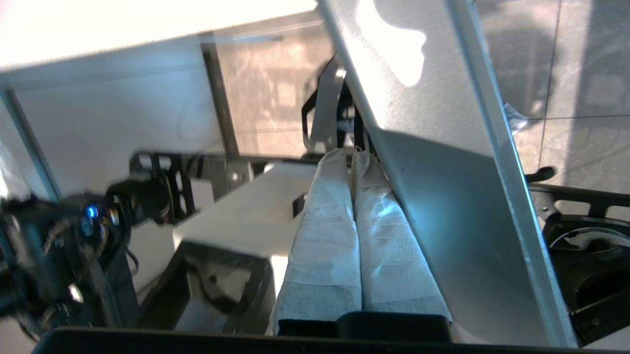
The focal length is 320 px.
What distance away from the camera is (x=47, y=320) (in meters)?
0.379

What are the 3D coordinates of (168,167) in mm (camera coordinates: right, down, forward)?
(-255, -18, 537)

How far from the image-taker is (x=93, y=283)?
41.7cm

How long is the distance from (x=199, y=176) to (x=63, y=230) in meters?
0.197

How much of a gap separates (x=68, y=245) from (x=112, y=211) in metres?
0.070

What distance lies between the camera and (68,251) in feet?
1.274

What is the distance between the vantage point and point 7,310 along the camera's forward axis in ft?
1.174

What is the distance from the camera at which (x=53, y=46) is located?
0.517 metres

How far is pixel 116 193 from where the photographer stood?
1.520ft

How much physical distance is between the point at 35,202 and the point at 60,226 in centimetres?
3.8

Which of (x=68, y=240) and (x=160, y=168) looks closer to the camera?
(x=68, y=240)

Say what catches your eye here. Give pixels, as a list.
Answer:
- door (443, 196)

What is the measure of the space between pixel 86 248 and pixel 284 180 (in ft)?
0.896

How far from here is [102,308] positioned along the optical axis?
43.0 cm

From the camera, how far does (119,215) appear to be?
0.452 metres

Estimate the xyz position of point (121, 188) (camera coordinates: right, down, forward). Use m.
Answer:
(-0.297, 0.016, 0.475)
